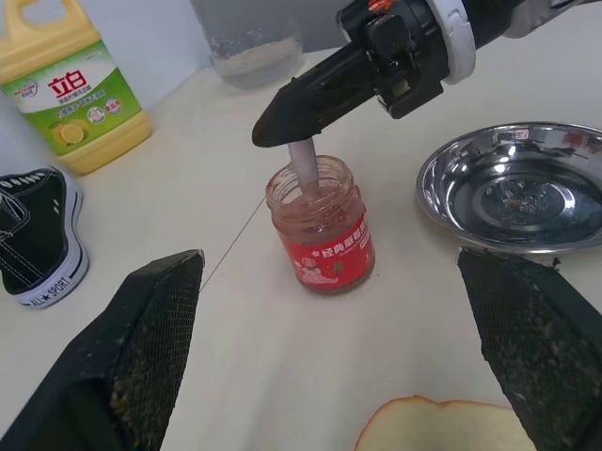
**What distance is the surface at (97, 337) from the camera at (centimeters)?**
Close to 6.1 cm.

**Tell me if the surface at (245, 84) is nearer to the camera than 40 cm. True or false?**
false

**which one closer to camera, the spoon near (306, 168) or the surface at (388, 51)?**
The nearer one is the surface at (388, 51).

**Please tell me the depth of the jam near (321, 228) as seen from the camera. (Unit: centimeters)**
It's roughly 21.3 cm from the lens.

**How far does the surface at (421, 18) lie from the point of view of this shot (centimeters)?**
It's roughly 16.2 cm from the lens.

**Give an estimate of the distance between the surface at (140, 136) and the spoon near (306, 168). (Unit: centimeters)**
The distance is about 47.6 cm.

